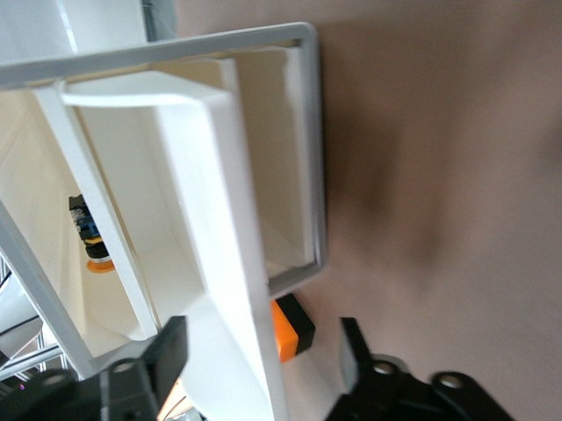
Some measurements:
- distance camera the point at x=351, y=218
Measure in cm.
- about 36 centimeters
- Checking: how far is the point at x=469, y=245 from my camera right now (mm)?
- about 243 millimeters
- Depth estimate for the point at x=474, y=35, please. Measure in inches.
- about 8 inches
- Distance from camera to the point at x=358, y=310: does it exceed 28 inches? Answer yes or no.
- no
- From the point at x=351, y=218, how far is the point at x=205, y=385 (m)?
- about 0.22 meters
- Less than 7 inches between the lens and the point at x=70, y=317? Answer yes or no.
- no
